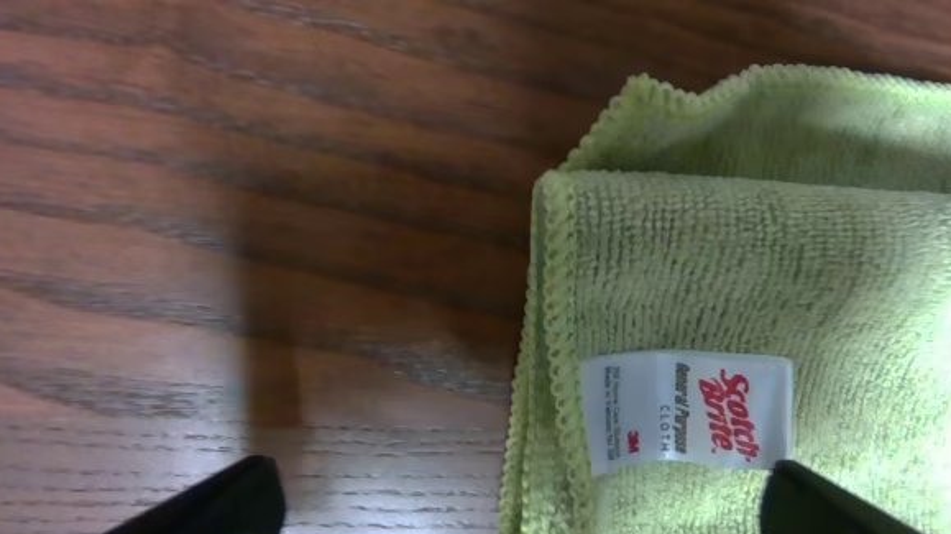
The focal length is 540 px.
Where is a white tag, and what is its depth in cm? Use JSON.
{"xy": [682, 405], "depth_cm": 9.9}
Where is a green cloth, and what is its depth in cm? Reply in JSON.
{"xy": [787, 214], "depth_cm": 9.5}
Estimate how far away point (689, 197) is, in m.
0.09
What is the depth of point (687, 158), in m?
0.10
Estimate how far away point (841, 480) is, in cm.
11.6
